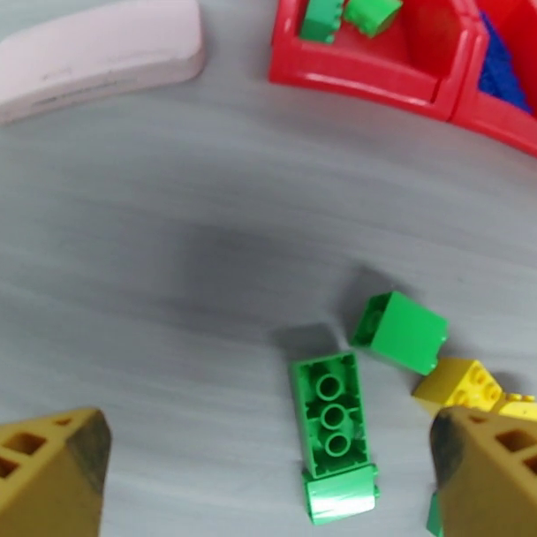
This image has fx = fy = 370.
Which half, bottom or top, does the green lego at column 401, row 330 occupy after the frame is given a three-quarter turn clockwise?
=> Top.
Would a person facing the camera need to reach to their right to get the yellow square brick at column 460, row 381?
=> No.
